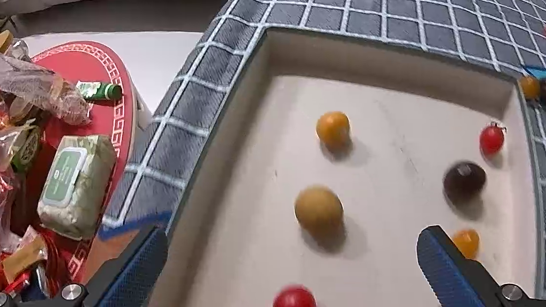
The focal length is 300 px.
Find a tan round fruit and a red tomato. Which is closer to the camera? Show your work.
Tan round fruit: pixel (317, 210), depth ≈ 15.6 cm
Red tomato: pixel (295, 305), depth ≈ 13.4 cm
Comparison: 13.4 < 15.6
Closer: red tomato
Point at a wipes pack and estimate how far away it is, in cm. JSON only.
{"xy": [77, 182], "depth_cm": 34.8}
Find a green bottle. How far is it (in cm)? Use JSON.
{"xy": [99, 92], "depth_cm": 49.8}
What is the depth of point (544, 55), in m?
0.251
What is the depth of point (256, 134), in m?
0.211
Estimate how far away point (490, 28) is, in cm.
27.2
